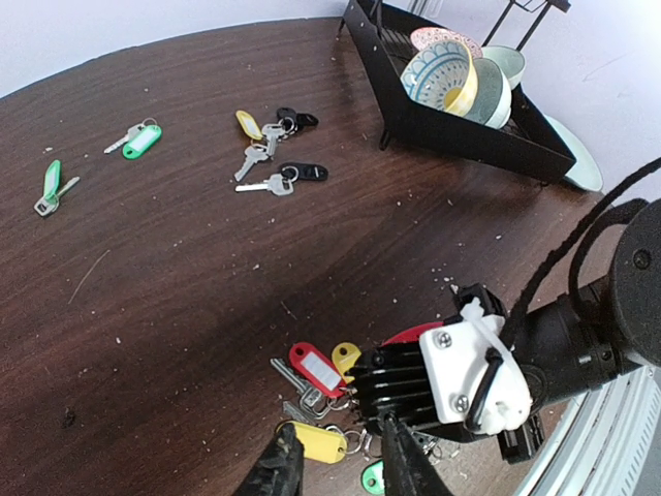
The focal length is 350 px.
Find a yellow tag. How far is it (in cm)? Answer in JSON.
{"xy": [347, 350], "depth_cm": 25.4}
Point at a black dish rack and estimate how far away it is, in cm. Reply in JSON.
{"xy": [527, 149], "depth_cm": 36.1}
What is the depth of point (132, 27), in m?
0.36
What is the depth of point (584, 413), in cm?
27.8
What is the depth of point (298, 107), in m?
0.39
